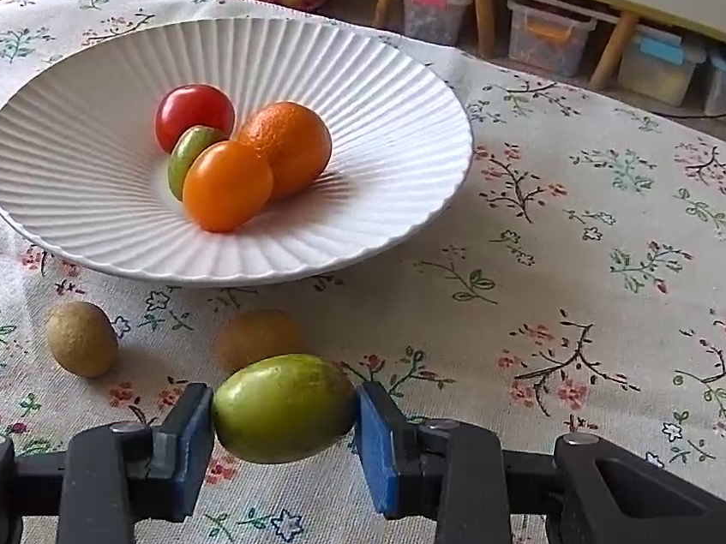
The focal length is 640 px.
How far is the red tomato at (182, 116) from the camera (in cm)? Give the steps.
Real size ≈ 3.7 cm
Opposite edges: (155, 125), (231, 103)
Size in the image = √((231 − 155)² + (125 − 103)²) = 79 px
Depth = focal length × real size ÷ size in the image = 640 × 3.7 ÷ 79 = 30.0 cm
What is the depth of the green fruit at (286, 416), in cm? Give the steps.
Real size ≈ 2.3 cm
Opposite edges: (268, 359), (299, 458)
Size in the image = √((299 − 268)² + (458 − 359)²) = 104 px
Depth = focal length × real size ÷ size in the image = 640 × 2.3 ÷ 104 = 14.2 cm
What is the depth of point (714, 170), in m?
0.324
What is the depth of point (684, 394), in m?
0.206
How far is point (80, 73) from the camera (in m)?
0.310
